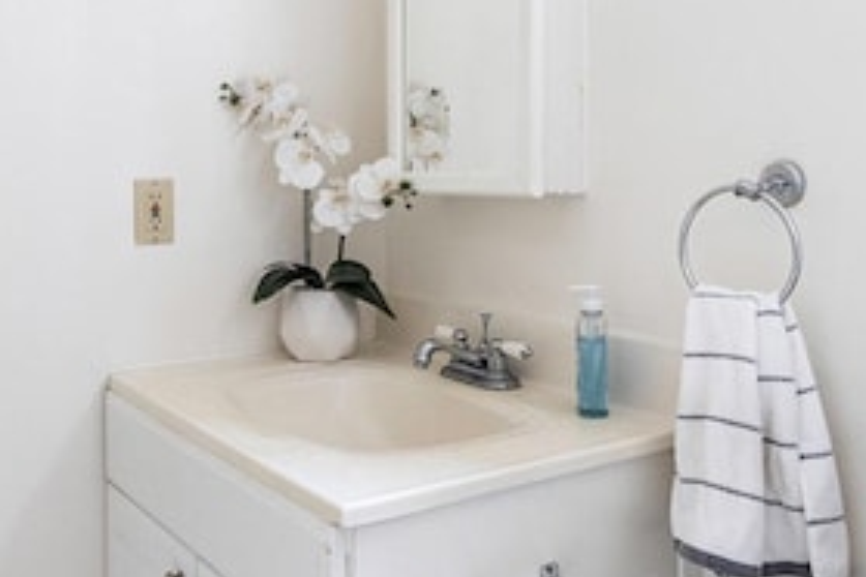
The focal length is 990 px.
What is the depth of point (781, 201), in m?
1.233
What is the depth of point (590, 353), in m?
1.395
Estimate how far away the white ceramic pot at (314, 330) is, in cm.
182.3
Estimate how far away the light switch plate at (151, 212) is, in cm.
175.5
